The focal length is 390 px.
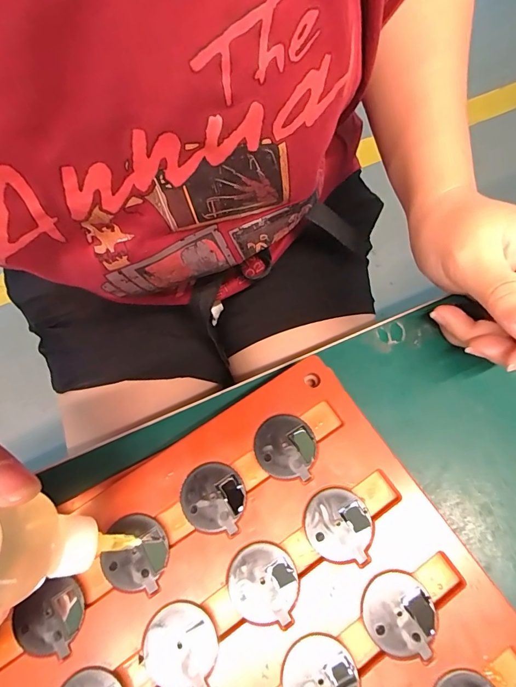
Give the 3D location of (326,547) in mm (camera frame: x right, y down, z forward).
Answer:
(29, 88, 166)

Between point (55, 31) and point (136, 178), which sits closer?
point (55, 31)

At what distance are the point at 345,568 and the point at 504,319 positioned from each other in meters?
0.126

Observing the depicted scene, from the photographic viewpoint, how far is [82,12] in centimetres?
13.6

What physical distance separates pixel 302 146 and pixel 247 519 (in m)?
0.178

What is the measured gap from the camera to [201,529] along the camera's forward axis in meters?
0.169

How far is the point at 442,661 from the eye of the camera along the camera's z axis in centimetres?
15.1

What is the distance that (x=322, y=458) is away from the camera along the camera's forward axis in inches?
7.07

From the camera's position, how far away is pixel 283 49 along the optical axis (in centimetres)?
15.5

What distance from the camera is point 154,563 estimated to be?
16.4 centimetres

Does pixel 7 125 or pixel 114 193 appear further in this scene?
pixel 114 193

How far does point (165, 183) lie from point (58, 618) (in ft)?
0.660

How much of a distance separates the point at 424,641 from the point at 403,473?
0.209ft

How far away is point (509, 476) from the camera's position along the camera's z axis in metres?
0.198

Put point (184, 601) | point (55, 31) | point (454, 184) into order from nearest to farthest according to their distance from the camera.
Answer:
point (55, 31) < point (184, 601) < point (454, 184)

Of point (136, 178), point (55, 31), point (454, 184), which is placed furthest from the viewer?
point (454, 184)

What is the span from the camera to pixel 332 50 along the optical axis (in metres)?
0.163

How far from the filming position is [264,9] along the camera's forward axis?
143 millimetres

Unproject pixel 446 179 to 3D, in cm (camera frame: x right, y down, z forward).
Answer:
(10.5, -9.2, 21.6)

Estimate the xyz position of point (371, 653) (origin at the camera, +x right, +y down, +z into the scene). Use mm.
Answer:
(45, 123, 153)

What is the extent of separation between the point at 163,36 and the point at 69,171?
7.1 centimetres

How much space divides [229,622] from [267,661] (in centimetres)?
2.0
